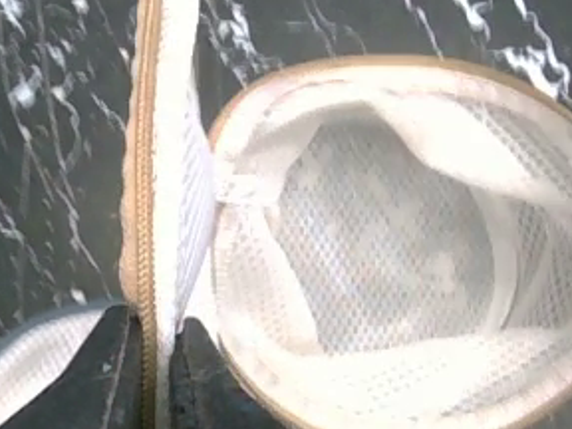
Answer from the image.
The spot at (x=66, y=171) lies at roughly 43cm from the camera.
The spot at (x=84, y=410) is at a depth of 9cm.
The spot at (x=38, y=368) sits 38cm from the camera.
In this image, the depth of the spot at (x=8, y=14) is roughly 43cm.
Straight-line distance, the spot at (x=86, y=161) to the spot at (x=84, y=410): 35cm.
